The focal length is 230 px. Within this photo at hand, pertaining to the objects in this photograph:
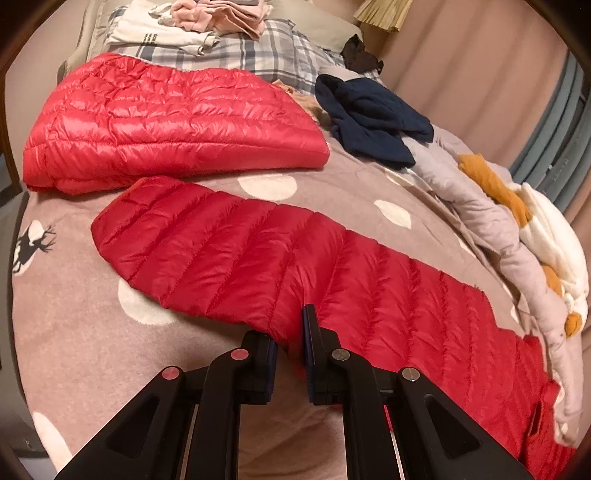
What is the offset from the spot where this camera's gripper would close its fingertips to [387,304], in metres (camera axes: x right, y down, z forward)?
(0.062, -0.001, 0.012)

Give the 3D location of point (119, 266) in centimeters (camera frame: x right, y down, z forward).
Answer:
(-11.7, 0.8, 12.0)

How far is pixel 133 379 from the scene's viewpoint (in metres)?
0.104

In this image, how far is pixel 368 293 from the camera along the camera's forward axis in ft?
0.477

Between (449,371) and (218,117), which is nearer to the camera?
(449,371)

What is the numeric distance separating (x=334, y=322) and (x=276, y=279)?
41 millimetres

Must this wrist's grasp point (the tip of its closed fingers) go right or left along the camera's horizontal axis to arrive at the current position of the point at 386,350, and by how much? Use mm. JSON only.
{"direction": "right", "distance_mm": 55}

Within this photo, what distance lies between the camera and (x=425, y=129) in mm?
508

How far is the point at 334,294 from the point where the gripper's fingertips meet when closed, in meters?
0.026

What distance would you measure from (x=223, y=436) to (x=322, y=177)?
12.96 inches

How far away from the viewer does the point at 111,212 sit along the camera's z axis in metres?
0.135

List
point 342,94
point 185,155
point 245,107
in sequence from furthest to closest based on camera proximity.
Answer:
point 342,94
point 245,107
point 185,155

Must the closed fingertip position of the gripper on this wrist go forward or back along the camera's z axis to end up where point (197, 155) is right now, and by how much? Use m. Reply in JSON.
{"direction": "forward", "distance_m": 0.076}

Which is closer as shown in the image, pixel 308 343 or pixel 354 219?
pixel 308 343

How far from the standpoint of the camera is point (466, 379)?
120 millimetres

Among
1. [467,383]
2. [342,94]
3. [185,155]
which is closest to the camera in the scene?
[467,383]

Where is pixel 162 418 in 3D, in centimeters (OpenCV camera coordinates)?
(-3.7, 4.6, 4.3)

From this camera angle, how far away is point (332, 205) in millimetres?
285

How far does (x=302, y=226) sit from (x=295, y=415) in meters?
0.131

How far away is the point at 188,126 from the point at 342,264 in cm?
19.9

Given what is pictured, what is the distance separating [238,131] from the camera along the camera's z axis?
220 millimetres

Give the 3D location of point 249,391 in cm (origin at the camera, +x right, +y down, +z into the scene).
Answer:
(-1.5, 4.6, 6.5)

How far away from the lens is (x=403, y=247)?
0.921ft

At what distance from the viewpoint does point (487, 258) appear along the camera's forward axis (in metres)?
0.342

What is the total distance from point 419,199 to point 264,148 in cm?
32.2

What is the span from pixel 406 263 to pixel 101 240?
24.7cm

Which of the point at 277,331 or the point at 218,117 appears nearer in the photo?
the point at 277,331
